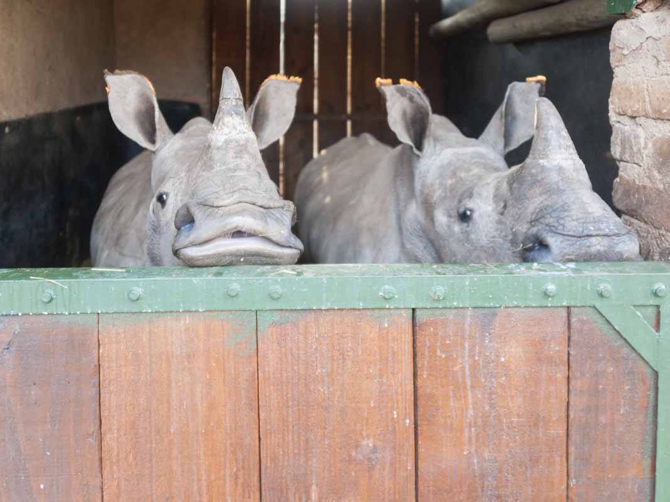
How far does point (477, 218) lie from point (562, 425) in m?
1.44

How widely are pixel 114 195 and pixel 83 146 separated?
1487 millimetres

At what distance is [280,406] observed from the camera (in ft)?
6.91

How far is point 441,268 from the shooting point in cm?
217

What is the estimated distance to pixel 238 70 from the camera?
9383mm

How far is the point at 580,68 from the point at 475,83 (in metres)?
2.76

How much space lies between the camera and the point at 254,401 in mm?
2103

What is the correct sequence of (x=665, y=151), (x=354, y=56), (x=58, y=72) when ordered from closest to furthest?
(x=665, y=151)
(x=58, y=72)
(x=354, y=56)

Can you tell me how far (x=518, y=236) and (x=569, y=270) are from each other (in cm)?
101

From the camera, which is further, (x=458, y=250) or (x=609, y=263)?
(x=458, y=250)

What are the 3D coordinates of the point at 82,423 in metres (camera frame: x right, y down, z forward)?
(-0.57, 0.39, 2.08)

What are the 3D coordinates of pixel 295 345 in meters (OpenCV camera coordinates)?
(-0.09, 0.22, 2.10)

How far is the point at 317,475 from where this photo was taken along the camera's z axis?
2.11m

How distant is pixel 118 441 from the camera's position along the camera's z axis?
209 cm

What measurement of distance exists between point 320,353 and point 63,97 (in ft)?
14.5

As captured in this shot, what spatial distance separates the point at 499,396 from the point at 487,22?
5667 millimetres

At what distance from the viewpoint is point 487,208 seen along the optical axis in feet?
11.2

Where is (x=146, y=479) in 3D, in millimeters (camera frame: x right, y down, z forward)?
(-431, 522, 2099)

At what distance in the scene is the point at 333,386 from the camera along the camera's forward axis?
211 cm

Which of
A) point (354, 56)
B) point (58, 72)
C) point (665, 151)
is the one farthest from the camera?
point (354, 56)

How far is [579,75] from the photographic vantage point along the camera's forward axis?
5103 millimetres

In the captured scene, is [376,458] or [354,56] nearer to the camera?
[376,458]

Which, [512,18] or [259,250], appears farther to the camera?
[512,18]
